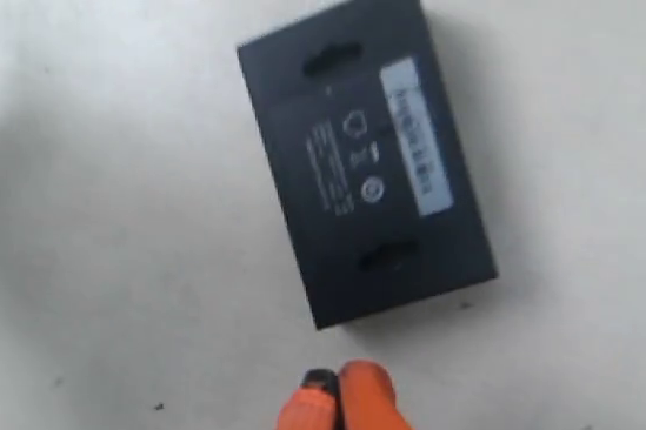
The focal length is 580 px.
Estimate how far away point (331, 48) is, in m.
0.162
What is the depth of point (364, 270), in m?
0.164
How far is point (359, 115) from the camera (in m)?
0.162
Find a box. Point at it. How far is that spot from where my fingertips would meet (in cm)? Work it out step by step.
Where the fingertips would meet: at (341, 420), depth ≈ 12.0 cm
Box: at (344, 82), depth ≈ 16.2 cm
Ahead = object depth − fingertip depth = 16.2 − 12.0 = 4.2 cm
Right of the fingertips ≈ 0.1 cm
Down from the fingertips ≈ -8.2 cm
Distance = √(ahead² + right² + down²) = √(4.2² + 0.1² + (-8.2)²) = 9.2 cm
